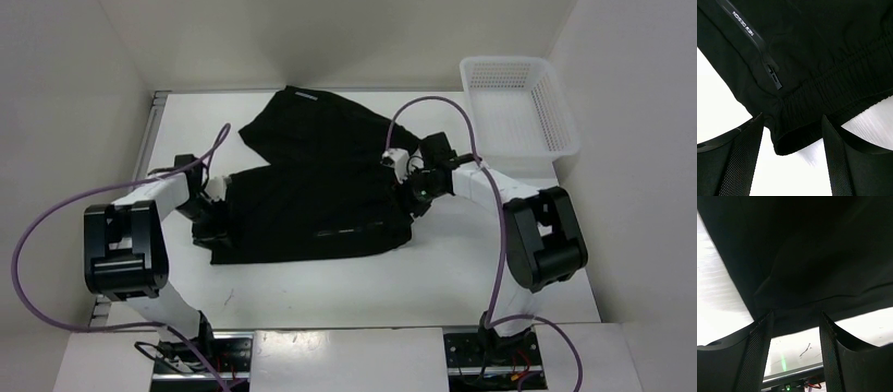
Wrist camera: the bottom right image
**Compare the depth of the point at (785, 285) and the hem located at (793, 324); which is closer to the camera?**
Looks like the point at (785, 285).

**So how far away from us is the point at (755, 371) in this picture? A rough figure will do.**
The point at (755, 371) sits about 9 cm away.

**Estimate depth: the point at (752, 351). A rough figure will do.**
About 9 cm from the camera.

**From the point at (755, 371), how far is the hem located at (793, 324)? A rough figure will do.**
That's roughly 9 cm.

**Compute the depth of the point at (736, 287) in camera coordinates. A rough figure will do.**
Somewhere near 12 cm.

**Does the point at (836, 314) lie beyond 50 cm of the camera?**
No.

